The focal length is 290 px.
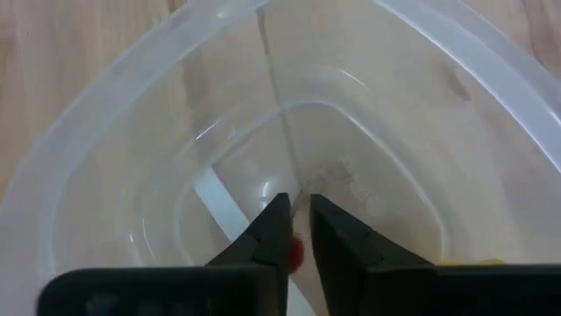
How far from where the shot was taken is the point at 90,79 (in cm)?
15.2

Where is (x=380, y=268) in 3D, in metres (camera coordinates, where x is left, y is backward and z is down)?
(-0.020, -0.056, 0.022)

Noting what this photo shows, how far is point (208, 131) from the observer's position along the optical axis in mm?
142

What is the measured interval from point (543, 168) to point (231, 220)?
0.142m

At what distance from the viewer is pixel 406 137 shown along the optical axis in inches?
5.22

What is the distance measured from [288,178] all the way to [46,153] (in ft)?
0.422

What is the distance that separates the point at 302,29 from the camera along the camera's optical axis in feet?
0.470

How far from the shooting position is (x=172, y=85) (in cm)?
14.7

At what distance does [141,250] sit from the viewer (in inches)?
5.44

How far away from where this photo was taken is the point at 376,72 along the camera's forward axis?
13.7cm

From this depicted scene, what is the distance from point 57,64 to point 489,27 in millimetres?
223

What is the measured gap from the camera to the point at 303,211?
0.437ft

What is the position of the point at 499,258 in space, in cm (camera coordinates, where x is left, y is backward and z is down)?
(-9.6, -12.4, 4.4)

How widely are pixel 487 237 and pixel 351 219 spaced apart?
86 millimetres
